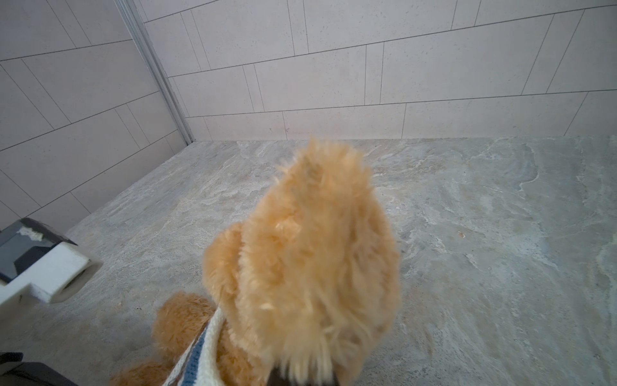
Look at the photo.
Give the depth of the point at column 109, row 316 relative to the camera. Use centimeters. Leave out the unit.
30.9

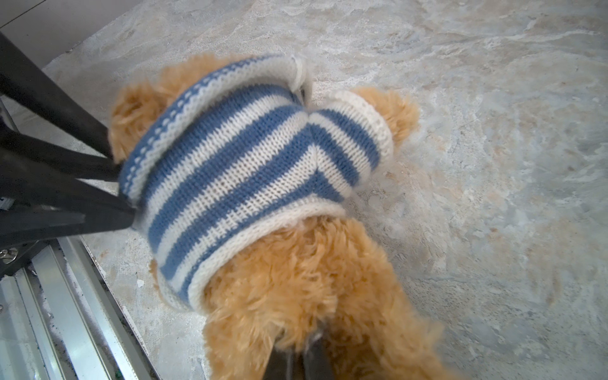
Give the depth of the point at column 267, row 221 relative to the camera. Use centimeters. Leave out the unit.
8.6

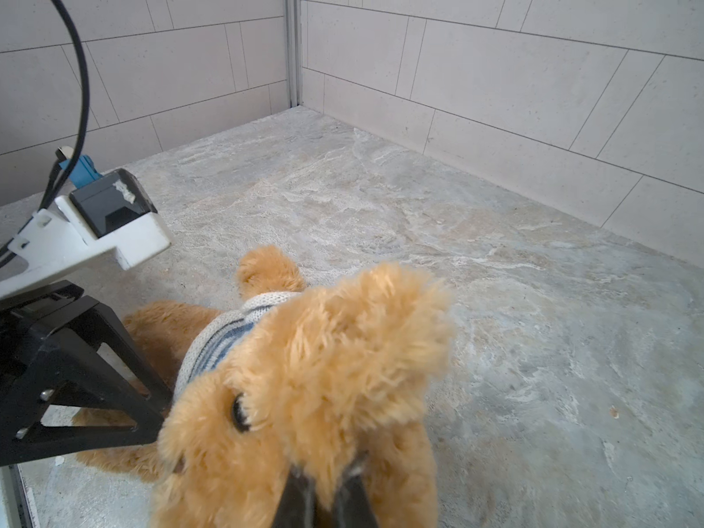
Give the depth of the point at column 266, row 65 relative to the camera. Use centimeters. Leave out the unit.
74.9

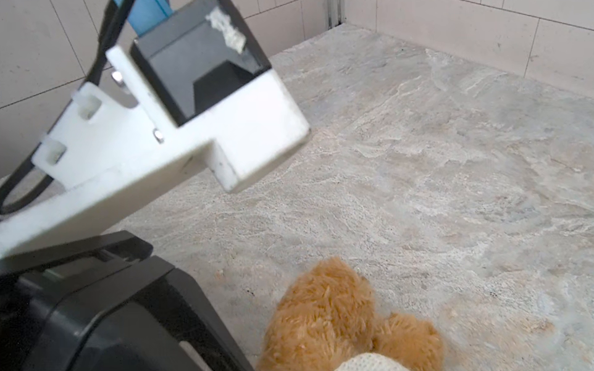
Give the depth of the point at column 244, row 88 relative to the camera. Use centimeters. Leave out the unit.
12.6

